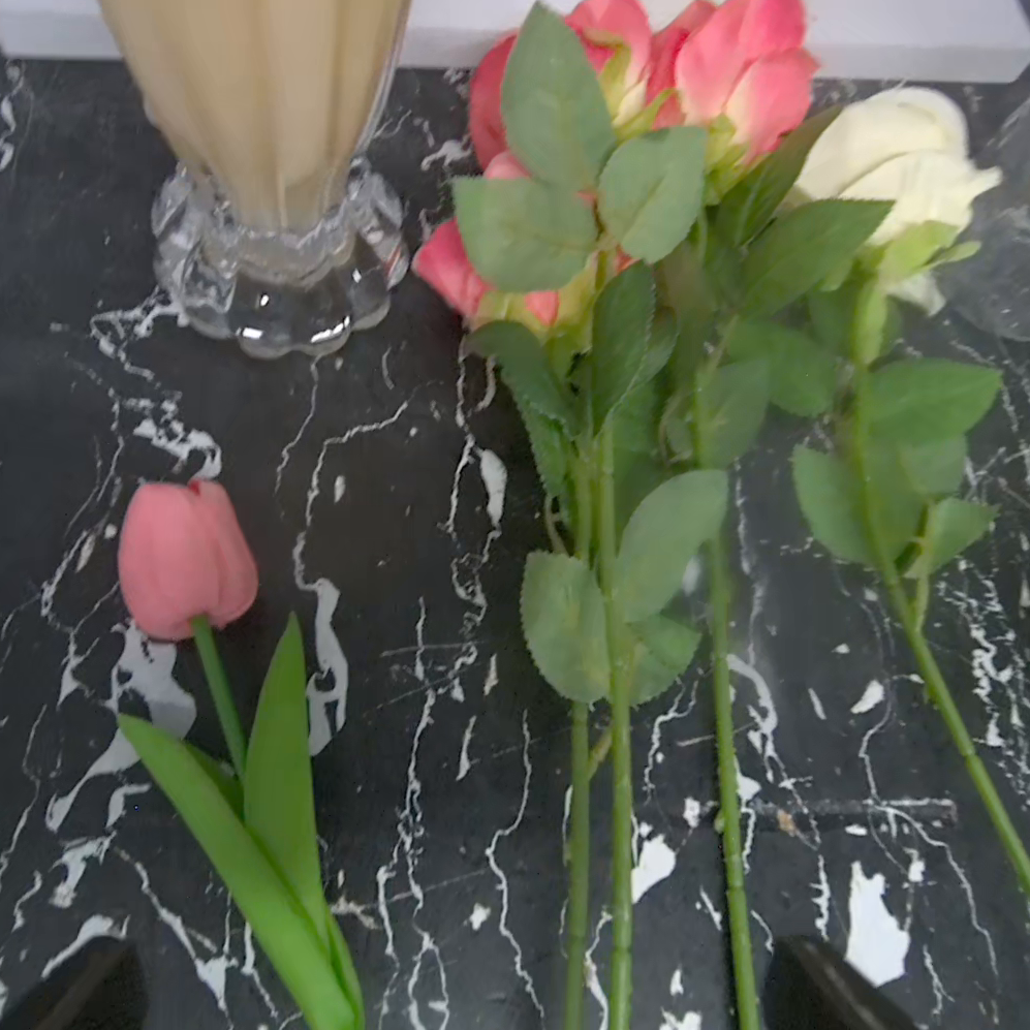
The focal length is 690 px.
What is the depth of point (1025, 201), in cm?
26.8
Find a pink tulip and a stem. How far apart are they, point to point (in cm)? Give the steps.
Pink tulip: at (183, 551), depth ≈ 19.1 cm
Stem: at (204, 628), depth ≈ 20.0 cm
Gap in the image plane ≈ 2.1 cm
Depth gap = 20.0 - 19.1 = 0.9 cm
Straight-line distance = sqrt(gap in the image plane^2 + depth gap^2) = sqrt(2.1^2 + 0.9^2) = 2.3 cm
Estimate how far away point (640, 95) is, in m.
0.25
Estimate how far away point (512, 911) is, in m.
0.21
